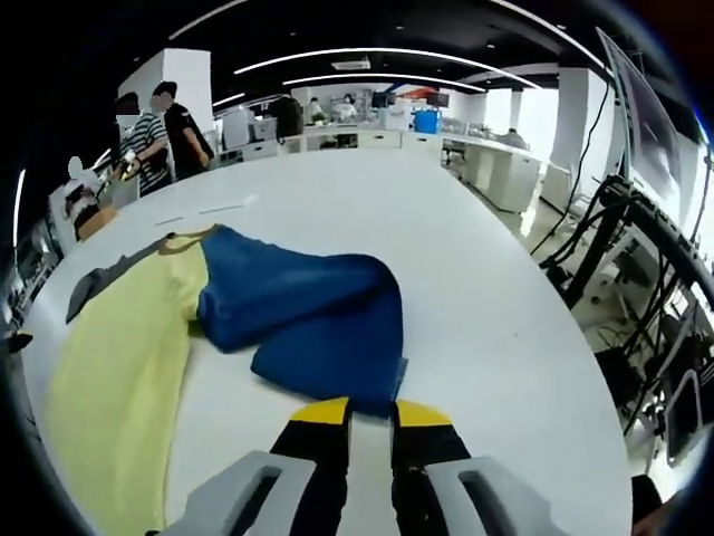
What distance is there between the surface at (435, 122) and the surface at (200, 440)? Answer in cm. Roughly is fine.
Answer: I'd say 258 centimeters.
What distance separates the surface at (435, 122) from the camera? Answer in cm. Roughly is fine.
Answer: It's 183 centimeters away.
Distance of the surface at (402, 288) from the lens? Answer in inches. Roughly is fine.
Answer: Its depth is about 8 inches.
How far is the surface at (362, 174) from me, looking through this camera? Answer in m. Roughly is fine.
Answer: About 0.51 meters.
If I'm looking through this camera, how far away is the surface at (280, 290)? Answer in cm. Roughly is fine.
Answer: The camera is 19 centimeters from the surface at (280, 290).
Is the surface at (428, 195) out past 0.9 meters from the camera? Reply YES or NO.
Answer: NO.
